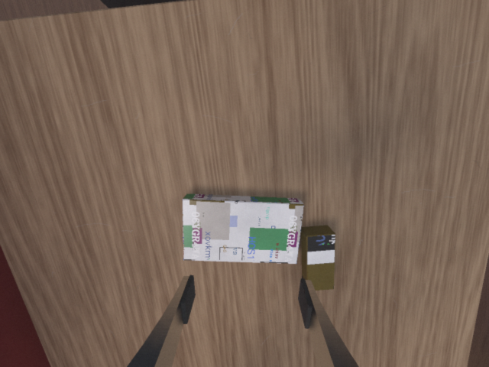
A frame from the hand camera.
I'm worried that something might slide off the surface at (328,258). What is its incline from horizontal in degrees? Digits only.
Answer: 0
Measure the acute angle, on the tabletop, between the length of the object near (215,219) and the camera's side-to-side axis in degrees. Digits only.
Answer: 3
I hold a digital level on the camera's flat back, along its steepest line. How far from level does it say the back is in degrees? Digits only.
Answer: 14
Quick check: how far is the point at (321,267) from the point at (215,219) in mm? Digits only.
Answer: 137
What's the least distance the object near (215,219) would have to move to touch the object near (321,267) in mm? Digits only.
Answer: 7
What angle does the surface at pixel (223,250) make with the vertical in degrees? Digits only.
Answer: 90
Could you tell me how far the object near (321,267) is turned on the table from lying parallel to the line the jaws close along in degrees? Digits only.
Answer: 85
